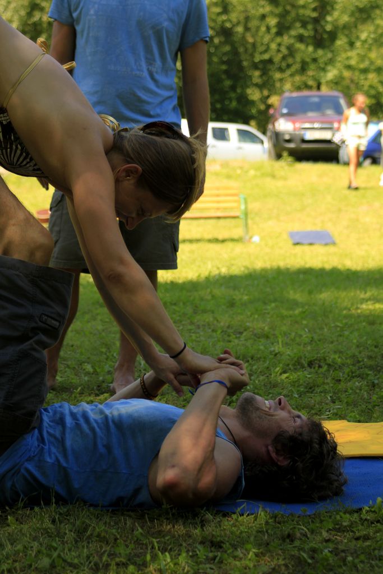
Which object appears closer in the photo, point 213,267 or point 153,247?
point 153,247

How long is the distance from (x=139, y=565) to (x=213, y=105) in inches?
1379

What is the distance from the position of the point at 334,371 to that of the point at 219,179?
41.9 ft

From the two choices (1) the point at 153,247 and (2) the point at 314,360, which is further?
(2) the point at 314,360

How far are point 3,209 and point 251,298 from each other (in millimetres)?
4750

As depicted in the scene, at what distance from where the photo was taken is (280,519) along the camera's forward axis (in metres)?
2.87

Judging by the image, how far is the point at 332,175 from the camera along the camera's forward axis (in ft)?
58.0

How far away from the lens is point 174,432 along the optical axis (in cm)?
281

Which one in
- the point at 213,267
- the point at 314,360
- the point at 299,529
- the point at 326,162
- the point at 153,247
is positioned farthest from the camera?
the point at 326,162

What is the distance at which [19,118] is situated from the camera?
2.92m

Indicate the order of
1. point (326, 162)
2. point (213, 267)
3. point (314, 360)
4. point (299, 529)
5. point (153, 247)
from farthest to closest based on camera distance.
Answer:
point (326, 162)
point (213, 267)
point (314, 360)
point (153, 247)
point (299, 529)

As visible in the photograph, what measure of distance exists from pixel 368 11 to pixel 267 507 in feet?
118

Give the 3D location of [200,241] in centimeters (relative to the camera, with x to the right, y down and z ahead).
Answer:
(14, -73, 1242)

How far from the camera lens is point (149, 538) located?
267cm

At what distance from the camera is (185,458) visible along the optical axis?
2734mm

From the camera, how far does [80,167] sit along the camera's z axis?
2820mm

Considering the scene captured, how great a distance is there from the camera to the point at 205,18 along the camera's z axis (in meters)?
4.68

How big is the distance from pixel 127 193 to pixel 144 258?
148 cm

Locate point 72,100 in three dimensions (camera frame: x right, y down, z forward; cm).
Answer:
(-45, -71, 290)

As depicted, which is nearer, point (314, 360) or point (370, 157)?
point (314, 360)

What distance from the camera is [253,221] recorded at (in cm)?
1417

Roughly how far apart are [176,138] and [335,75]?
110ft

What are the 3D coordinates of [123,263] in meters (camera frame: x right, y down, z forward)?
(-0.25, -0.09, 2.84)
